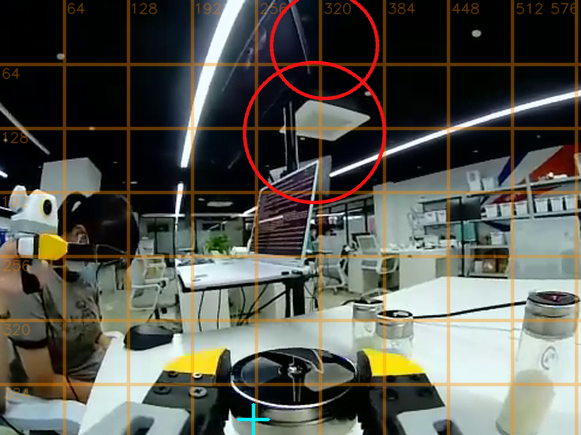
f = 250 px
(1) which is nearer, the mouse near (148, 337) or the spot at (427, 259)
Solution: The mouse near (148, 337)
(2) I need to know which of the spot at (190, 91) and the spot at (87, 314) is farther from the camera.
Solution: The spot at (190, 91)
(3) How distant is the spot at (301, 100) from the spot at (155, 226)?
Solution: 4.1 meters
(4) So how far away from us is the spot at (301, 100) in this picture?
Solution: 2.7 meters
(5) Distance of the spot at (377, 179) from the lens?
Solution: 5.8 meters
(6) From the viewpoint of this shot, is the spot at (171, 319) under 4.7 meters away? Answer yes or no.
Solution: Yes
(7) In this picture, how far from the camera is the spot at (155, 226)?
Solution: 4.9 meters
